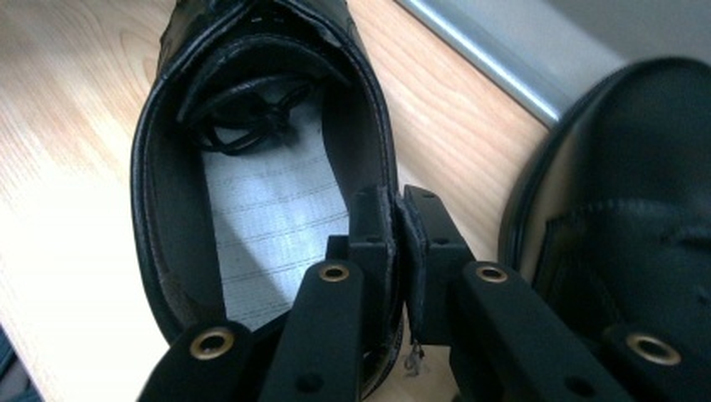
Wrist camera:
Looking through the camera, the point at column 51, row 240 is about 0.18 metres away.
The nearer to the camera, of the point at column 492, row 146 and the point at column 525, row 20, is the point at column 492, row 146.
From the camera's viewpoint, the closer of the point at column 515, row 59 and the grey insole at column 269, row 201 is the grey insole at column 269, row 201.
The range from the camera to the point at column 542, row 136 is 0.22 metres.
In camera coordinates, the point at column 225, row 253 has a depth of 0.18 metres.
